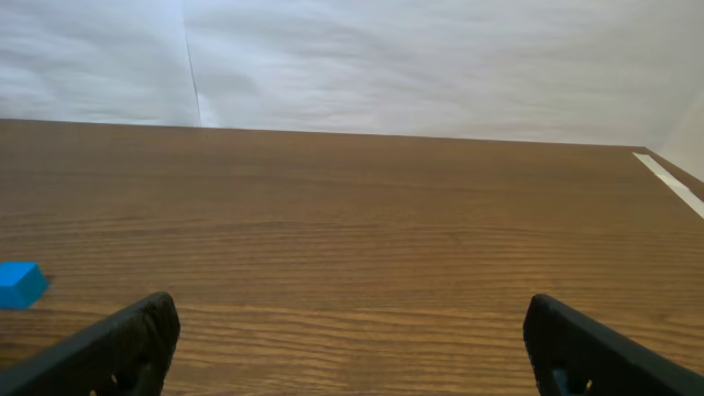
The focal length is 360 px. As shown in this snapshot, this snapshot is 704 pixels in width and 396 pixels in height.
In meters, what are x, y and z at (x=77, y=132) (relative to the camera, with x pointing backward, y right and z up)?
(-0.583, -0.445, 0.113)

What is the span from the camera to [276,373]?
26.3 centimetres

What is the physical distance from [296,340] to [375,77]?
436 mm

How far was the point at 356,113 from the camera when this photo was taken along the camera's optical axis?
61.6cm

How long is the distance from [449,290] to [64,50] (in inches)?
25.84

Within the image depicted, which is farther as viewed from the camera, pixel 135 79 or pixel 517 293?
pixel 135 79

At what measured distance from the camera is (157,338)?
90 millimetres

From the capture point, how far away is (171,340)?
96 millimetres

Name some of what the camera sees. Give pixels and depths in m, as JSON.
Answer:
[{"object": "blue cube", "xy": [20, 283], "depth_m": 0.287}, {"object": "white backdrop", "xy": [440, 66], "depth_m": 0.572}]

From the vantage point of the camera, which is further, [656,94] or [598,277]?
[656,94]

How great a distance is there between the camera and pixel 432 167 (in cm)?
54.7

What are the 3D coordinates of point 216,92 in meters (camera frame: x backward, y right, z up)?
(-0.591, -0.221, 0.179)

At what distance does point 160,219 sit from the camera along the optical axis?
40.6 centimetres

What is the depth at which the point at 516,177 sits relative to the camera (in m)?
0.54

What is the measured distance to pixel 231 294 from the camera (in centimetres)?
32.3

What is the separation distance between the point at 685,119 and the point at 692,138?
3.8 cm

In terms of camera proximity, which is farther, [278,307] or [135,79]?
[135,79]

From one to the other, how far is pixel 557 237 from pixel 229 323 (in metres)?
0.37
